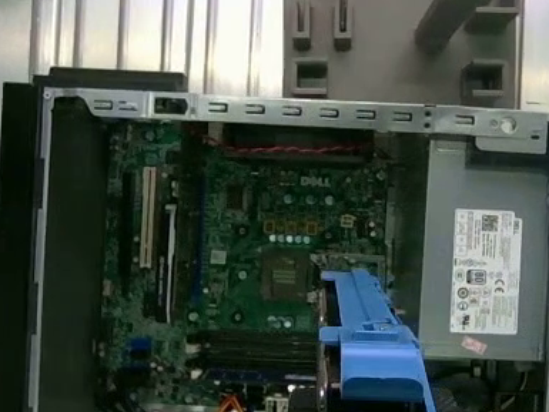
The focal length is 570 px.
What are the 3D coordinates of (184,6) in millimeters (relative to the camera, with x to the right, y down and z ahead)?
(-80, -181, 518)

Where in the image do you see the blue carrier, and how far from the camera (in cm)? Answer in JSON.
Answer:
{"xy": [370, 374], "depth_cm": 12.2}

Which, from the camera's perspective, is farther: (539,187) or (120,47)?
(120,47)

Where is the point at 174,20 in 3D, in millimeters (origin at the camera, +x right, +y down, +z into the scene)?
(-89, -168, 519)

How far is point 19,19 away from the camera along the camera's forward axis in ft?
1.75

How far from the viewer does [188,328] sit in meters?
0.50

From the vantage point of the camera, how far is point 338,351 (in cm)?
14.3

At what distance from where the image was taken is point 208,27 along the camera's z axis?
517 millimetres

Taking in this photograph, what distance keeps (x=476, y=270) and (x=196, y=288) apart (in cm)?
24.8

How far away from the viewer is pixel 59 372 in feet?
1.32

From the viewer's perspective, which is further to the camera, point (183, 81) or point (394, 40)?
point (394, 40)

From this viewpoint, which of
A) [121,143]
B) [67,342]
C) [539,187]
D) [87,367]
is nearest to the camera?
[539,187]

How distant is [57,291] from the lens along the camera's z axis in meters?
0.39

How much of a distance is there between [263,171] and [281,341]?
5.82 inches

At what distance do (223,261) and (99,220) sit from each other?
0.11 metres

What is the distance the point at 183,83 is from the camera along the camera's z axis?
38.0 centimetres

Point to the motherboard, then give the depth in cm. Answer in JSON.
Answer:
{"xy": [277, 234], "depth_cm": 49.4}

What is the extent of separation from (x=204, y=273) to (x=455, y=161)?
0.818 ft

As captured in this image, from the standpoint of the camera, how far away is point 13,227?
1.153ft
